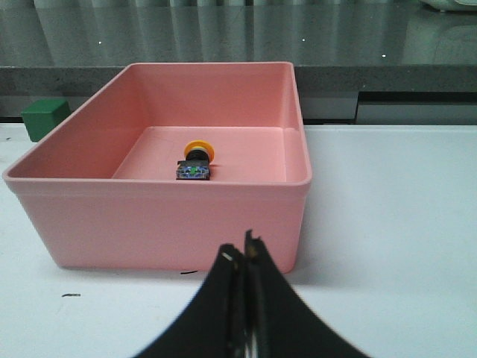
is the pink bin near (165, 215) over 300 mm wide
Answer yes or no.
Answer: no
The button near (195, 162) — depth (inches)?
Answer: approximately 16.8 in
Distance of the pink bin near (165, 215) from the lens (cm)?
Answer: approximately 28.8 cm
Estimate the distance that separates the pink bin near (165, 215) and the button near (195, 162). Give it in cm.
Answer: approximately 14.7 cm
